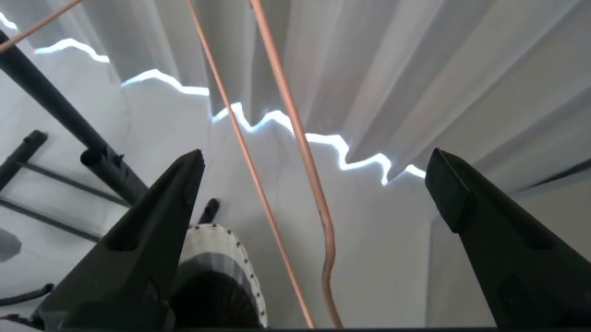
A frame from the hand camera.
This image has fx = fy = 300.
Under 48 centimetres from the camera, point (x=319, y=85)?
no
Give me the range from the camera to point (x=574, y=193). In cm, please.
around 73.8 centimetres
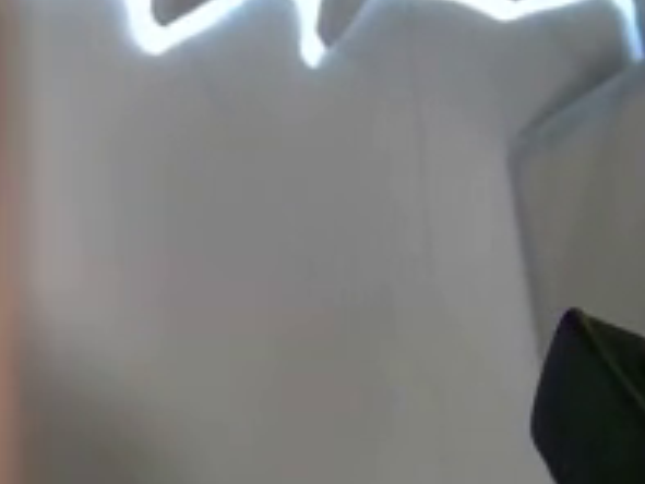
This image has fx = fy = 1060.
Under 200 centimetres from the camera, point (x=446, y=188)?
yes
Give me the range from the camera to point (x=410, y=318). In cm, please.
around 118.2 centimetres
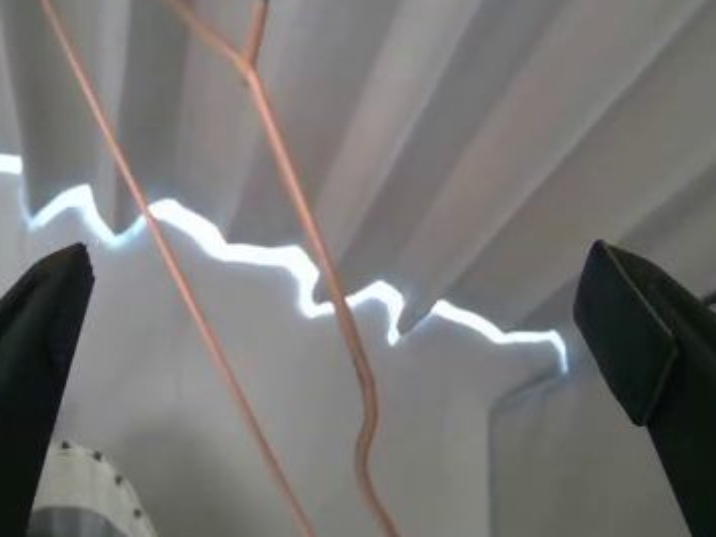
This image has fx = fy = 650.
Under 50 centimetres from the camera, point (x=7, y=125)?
no
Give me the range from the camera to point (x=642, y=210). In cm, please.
around 106.1 centimetres
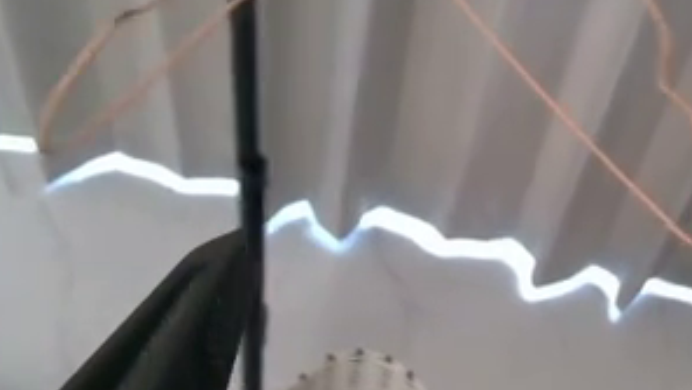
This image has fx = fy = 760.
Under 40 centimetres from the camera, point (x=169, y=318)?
yes
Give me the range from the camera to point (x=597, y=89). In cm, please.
around 123.8 centimetres
